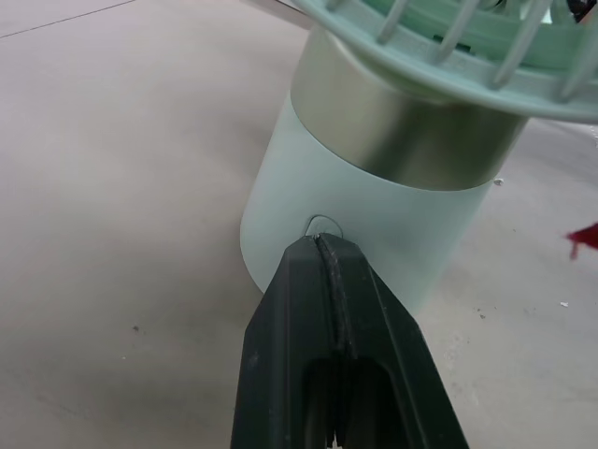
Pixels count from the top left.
### Which one is less deep in the scene, the surface at (327, 215) or the surface at (169, 297)?
the surface at (327, 215)

### Between the surface at (481, 406) and the surface at (106, 353), which is further from where the shot was taken?
the surface at (481, 406)

### Camera-to-surface at (191, 215) range in m?
around 0.146 metres

### the surface at (147, 222) or the surface at (303, 172) nearer to camera
the surface at (303, 172)

### Any idea how far the surface at (191, 215) is from the surface at (147, 222) in m?
around 0.016 metres

